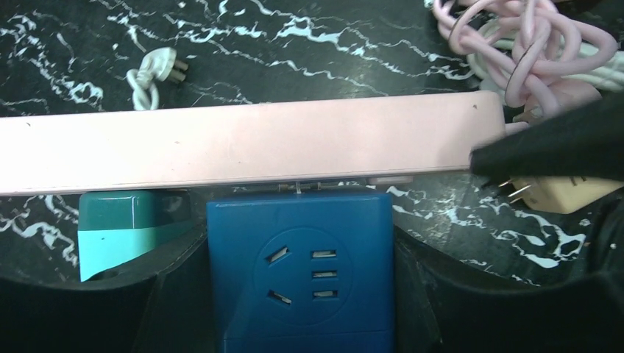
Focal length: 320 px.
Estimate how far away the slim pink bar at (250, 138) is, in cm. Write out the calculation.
True span ≈ 2.6 cm
Edge pixels: (249, 105), (253, 182)
Span in the image = √((253 - 249)² + (182 - 105)²) = 77 px
Depth = focal length × true span / span in the image = 320 × 2.6 / 77 = 10.8 cm
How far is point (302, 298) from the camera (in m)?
0.097
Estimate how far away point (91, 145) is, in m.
0.105
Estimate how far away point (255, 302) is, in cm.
9.7
